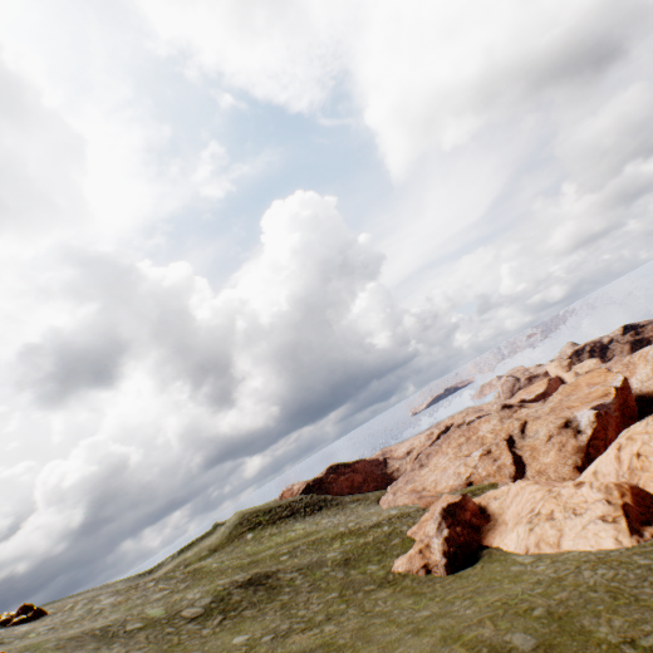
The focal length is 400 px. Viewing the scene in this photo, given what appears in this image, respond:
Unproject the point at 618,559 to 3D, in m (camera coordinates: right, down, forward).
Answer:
(13.99, 11.19, 19.12)

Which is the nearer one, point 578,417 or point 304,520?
point 578,417

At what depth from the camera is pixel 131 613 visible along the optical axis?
26.6 m

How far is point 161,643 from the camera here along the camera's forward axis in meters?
22.0

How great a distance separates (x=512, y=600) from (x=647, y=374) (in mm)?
67812

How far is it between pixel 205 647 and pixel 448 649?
13.4m

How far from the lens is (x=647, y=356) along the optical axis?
69.4 m

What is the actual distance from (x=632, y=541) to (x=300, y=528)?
40.5m

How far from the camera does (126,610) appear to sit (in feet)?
107

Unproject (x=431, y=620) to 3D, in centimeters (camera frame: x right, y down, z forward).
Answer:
(473, 1323, 1820)

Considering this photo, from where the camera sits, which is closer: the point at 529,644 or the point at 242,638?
the point at 529,644

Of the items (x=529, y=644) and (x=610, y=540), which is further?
(x=610, y=540)

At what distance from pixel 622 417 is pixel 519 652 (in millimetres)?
50050

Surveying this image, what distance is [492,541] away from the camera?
2998 centimetres

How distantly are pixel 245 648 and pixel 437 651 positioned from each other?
1067cm

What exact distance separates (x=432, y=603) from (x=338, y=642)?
5408mm

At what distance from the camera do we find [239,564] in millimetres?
41018

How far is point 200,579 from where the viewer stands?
3828 centimetres

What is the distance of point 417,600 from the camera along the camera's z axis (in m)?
22.3

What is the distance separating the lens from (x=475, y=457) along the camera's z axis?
53198mm

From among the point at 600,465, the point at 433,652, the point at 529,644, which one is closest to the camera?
the point at 529,644

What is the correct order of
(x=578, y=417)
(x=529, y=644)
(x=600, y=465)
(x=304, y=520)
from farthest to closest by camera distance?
(x=304, y=520) > (x=578, y=417) > (x=600, y=465) > (x=529, y=644)

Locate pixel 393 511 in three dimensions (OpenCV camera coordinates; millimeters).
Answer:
(7858, 21548, 46834)
